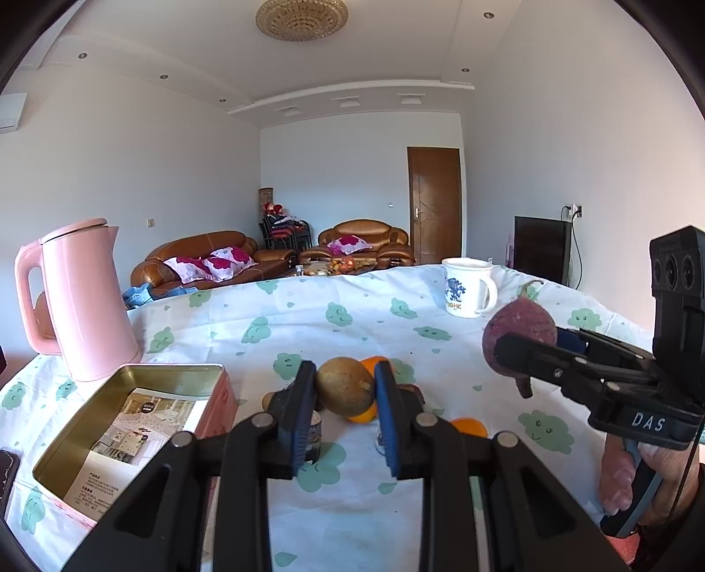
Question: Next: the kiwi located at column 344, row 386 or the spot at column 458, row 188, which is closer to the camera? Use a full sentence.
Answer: The nearer to the camera, of the kiwi located at column 344, row 386 and the spot at column 458, row 188, is the kiwi located at column 344, row 386.

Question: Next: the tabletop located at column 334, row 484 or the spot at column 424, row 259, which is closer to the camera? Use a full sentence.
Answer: The nearer to the camera, of the tabletop located at column 334, row 484 and the spot at column 424, row 259, is the tabletop located at column 334, row 484.

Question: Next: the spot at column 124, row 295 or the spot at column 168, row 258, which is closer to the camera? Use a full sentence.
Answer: The nearer to the camera, of the spot at column 124, row 295 and the spot at column 168, row 258, is the spot at column 124, row 295.

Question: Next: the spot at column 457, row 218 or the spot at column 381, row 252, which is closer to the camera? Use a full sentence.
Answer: The nearer to the camera, of the spot at column 457, row 218 and the spot at column 381, row 252, is the spot at column 381, row 252.

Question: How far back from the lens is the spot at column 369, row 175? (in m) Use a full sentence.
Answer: The spot at column 369, row 175 lies at roughly 4.09 m from the camera.

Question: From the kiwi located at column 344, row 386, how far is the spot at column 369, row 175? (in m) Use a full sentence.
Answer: The segment joining the kiwi located at column 344, row 386 and the spot at column 369, row 175 has a length of 4.52 m.

